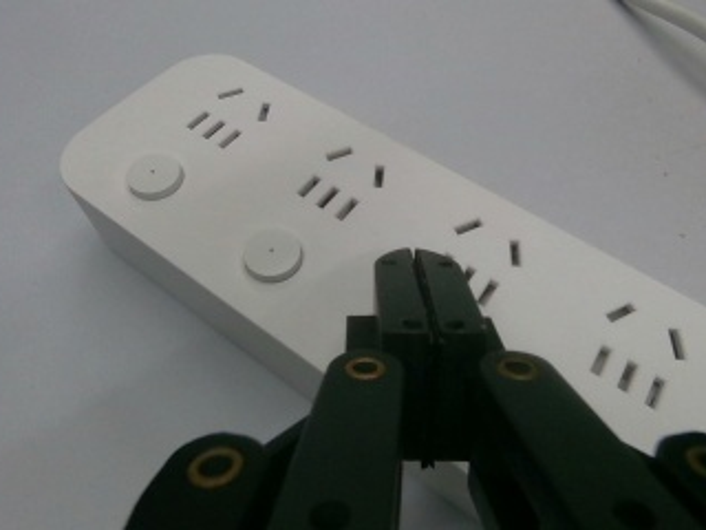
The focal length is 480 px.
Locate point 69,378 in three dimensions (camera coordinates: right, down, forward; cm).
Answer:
(-7.9, 3.2, 13.5)

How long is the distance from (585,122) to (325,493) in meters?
0.19

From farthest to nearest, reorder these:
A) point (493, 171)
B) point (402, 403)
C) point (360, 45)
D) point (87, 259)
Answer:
point (360, 45) > point (493, 171) > point (87, 259) > point (402, 403)

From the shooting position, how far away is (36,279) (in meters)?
0.15

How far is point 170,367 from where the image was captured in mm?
137

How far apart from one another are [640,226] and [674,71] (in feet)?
0.30

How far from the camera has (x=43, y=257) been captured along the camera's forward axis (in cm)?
15.4

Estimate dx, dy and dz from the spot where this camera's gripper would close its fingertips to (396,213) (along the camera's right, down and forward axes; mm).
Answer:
(-1, -21, 13)

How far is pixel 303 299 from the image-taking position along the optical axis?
0.378 feet

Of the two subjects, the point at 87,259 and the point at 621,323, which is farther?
the point at 87,259

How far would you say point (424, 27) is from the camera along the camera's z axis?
217 mm

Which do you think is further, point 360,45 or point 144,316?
point 360,45

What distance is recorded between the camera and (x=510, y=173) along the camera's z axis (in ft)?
0.57

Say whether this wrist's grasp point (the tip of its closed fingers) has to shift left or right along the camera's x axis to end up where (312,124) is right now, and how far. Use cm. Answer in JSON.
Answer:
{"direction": "left", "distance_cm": 2.4}

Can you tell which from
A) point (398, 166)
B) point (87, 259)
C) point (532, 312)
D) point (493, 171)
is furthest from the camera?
point (493, 171)

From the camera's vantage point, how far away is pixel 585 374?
0.345ft

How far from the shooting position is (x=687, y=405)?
102mm

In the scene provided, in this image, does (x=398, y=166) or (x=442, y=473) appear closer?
(x=442, y=473)

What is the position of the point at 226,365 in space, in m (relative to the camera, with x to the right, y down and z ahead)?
(-0.036, 0.029, 0.137)

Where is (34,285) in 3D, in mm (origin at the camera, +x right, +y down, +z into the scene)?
(-98, 6, 149)

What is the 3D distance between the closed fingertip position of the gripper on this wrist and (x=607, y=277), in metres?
0.05

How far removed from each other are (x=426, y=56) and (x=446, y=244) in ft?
0.40

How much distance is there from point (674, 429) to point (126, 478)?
5.08 inches

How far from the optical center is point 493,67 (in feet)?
0.67

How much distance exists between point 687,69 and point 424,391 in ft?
0.70

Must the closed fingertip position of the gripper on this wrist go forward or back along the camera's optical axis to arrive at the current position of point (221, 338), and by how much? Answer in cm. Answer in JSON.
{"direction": "forward", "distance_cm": 2.8}
